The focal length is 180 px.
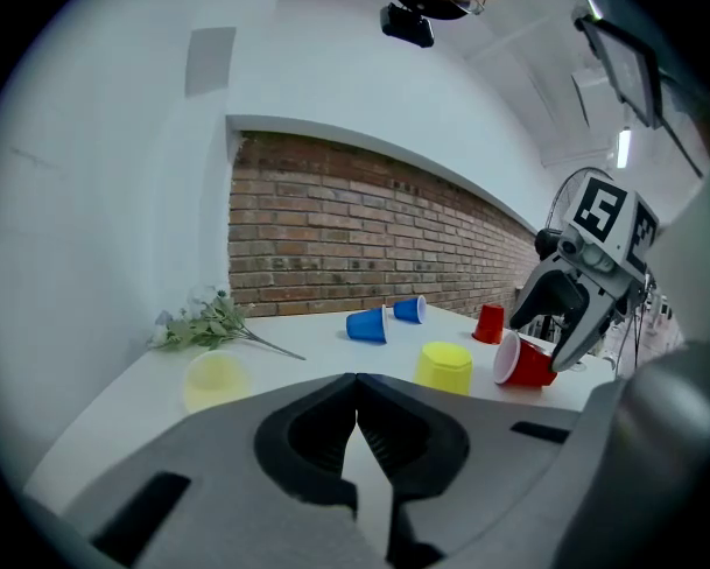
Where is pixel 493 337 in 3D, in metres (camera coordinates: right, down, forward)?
(0.290, 0.110, 0.304)

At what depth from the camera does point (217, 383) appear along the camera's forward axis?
0.131 meters

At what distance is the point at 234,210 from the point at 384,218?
63.1cm

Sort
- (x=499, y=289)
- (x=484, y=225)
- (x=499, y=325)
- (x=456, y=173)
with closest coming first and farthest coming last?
(x=499, y=325), (x=456, y=173), (x=484, y=225), (x=499, y=289)

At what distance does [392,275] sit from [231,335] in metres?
0.710

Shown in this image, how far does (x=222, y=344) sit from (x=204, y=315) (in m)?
0.065

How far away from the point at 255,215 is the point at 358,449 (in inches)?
28.34

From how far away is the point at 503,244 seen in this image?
1.325 metres

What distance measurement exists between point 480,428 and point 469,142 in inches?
54.49

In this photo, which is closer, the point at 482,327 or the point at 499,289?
the point at 482,327

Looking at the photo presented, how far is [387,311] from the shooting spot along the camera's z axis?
0.545 metres

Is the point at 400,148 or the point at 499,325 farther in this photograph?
the point at 400,148

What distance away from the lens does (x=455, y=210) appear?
1.001m

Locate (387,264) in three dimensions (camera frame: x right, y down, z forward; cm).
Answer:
(15.6, -9.8, 83.1)

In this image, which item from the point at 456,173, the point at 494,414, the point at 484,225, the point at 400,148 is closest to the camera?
the point at 494,414

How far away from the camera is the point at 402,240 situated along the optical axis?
855 millimetres

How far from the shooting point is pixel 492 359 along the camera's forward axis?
248 mm

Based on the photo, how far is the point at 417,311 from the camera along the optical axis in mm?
426

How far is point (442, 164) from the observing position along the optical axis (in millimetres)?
734

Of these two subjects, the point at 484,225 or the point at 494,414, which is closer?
the point at 494,414

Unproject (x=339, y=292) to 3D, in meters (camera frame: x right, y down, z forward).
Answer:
(-0.065, 0.032, 0.747)

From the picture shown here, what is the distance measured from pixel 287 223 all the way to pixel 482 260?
134.5 cm

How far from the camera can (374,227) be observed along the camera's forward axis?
785mm
